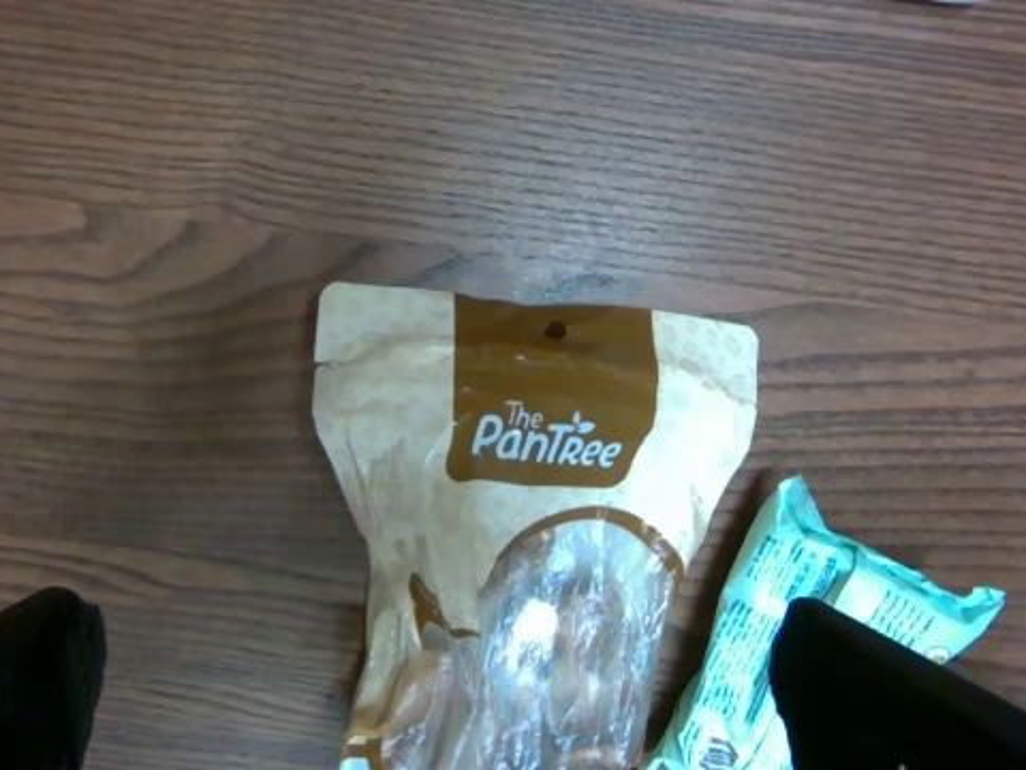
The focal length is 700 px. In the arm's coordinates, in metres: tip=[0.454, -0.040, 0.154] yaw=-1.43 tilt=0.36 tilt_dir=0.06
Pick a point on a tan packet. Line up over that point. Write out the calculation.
Tan packet: at (537, 428)
Where the gripper would land: (413, 461)
Gap right in the image ≈ 0.039 m
Gap up in the image ≈ 0.009 m
Image right, in the arm's axes = (cos(yaw), sin(yaw)) = (cos(-1.43), sin(-1.43)) = (0.140, -0.990)
Image up, in the arm's axes = (-sin(yaw), cos(yaw)) = (0.990, 0.140)
Move = gap right × image right + gap up × image up = 0.039 × (0.140, -0.990) + 0.009 × (0.990, 0.140) = (0.014, -0.037) m
Goal = tip + move = (0.454, -0.040) + (0.014, -0.037) = (0.468, -0.077) m
Distance to move = √(0.014² + (-0.037)²) = 0.040 m
Lined up before moving (within 0.02 m)? 0.040 ≥ 0.02, so no
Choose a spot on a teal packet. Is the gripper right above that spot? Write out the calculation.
Teal packet: at (798, 559)
Where the gripper would land: (413, 461)
Gap right in the image ≈ 0.130 m
Gap up in the image ≈ -0.037 m
Image right, in the arm's axes = (cos(yaw), sin(yaw)) = (cos(-1.43), sin(-1.43)) = (0.140, -0.990)
Image up, in the arm's axes = (-sin(yaw), cos(yaw)) = (0.990, 0.140)
Move = gap right × image right + gap up × image up = 0.130 × (0.140, -0.990) + (-0.037) × (0.990, 0.140) = (-0.018, -0.134) m
Goal = tip + move = (0.454, -0.040) + (-0.018, -0.134) = (0.436, -0.174) m
Distance to move = √((-0.018)² + (-0.134)²) = 0.135 m
Lined up (within 0.02 m)? 0.135 ≥ 0.02, so no
